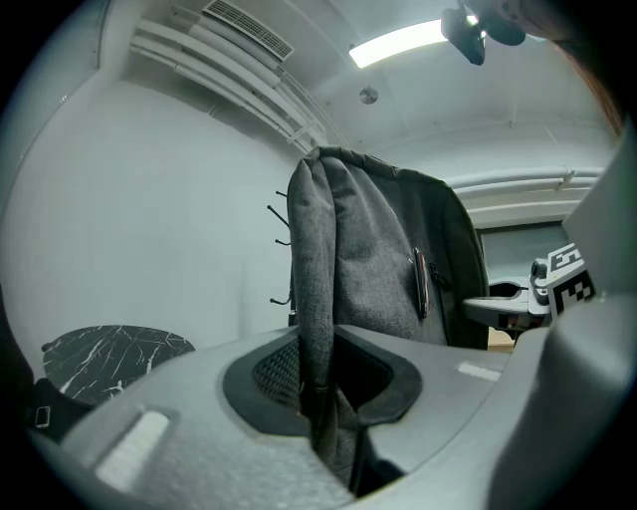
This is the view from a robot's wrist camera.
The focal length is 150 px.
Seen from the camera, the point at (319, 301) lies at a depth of 4 in.
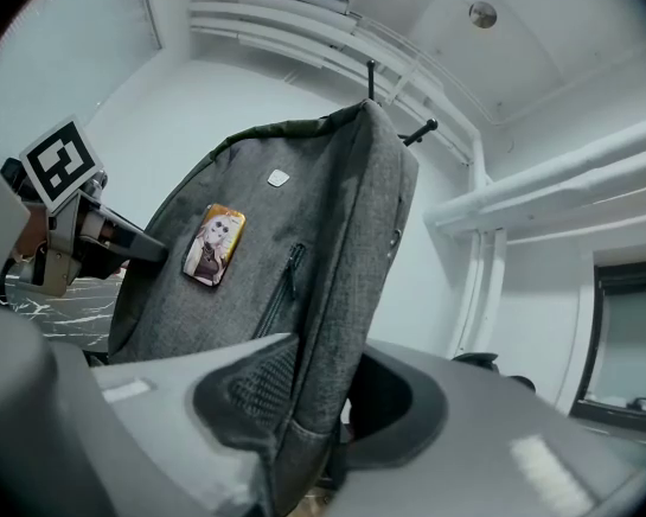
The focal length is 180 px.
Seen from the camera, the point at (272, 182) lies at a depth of 7 in.
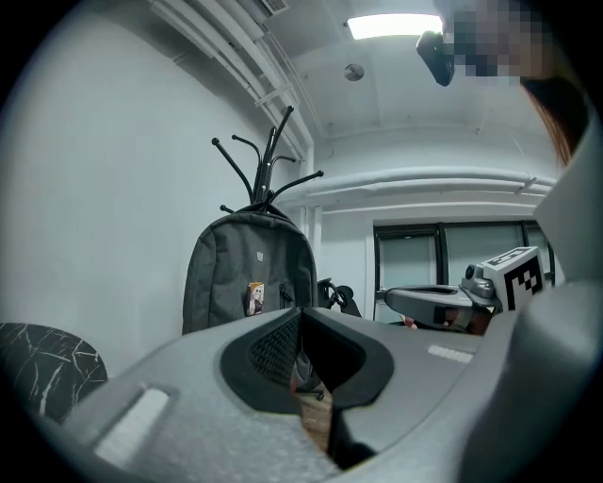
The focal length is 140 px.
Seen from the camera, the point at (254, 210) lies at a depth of 14 in.
